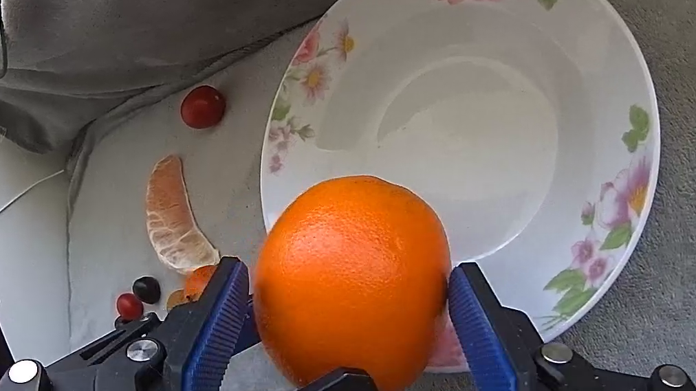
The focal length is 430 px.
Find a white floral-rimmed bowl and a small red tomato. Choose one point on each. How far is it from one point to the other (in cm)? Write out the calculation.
White floral-rimmed bowl: at (472, 75), depth: about 18.3 cm
Small red tomato: at (204, 106), depth: about 28.7 cm
Offset in the image plane: about 15.5 cm
Depth offset = 28.7 - 18.3 = 10.4 cm
Total distance = sqrt(offset in the image plane^2 + depth offset^2) = sqrt(15.5^2 + 10.4^2) = 18.7 cm
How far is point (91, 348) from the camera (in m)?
0.151
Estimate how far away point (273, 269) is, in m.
0.116
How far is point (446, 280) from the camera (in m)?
0.119
